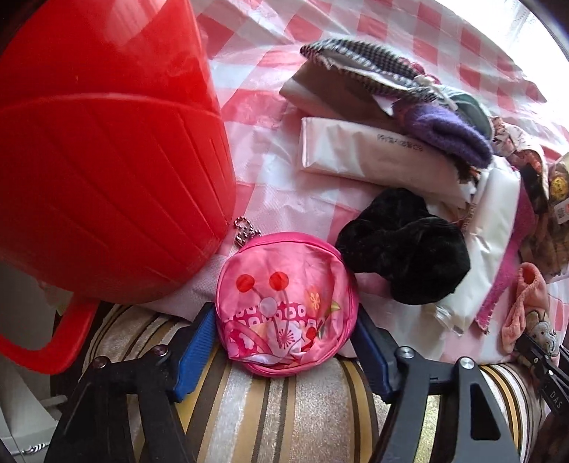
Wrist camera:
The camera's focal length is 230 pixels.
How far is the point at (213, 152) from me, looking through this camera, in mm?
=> The depth is 86mm.
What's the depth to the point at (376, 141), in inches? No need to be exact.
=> Looks like 5in.
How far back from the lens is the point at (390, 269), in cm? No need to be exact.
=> Depth: 10cm.
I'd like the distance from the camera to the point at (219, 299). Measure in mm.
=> Somewhere near 106mm.
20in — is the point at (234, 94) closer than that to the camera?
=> Yes.
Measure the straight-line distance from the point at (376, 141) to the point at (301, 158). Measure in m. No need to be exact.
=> Roughly 0.05m in a straight line.
